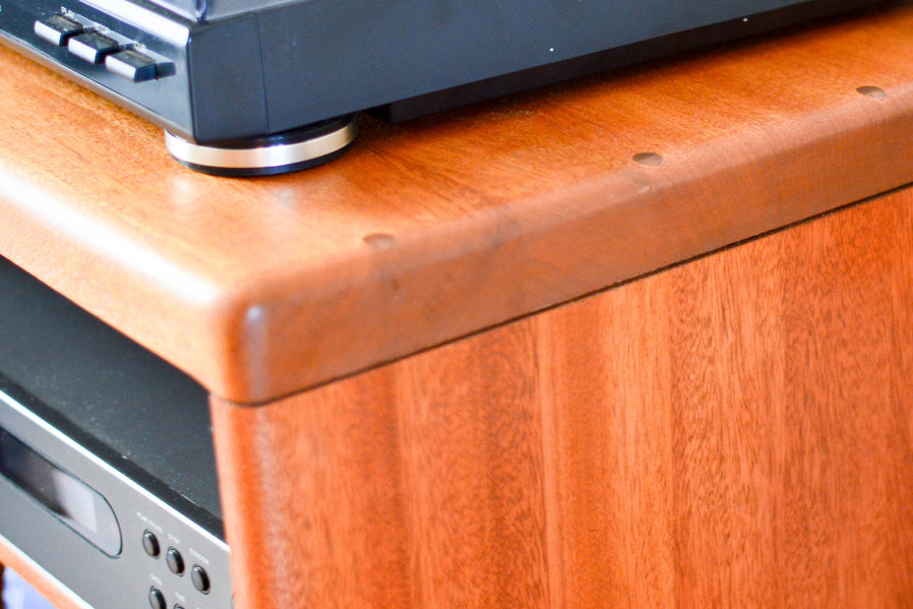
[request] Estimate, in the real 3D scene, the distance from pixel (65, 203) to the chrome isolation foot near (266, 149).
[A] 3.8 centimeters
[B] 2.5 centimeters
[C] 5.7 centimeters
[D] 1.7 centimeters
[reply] [C] 5.7 centimeters
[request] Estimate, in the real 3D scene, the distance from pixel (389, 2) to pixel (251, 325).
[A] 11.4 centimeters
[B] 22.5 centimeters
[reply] [A] 11.4 centimeters
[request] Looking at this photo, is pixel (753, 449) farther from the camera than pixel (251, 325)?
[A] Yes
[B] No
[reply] [A] Yes
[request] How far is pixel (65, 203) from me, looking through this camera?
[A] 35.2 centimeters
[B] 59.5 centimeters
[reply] [B] 59.5 centimeters
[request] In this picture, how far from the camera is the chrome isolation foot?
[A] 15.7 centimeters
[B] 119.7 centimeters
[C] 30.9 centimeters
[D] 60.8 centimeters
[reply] [D] 60.8 centimeters
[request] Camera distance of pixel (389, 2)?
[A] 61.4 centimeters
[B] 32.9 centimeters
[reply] [A] 61.4 centimeters
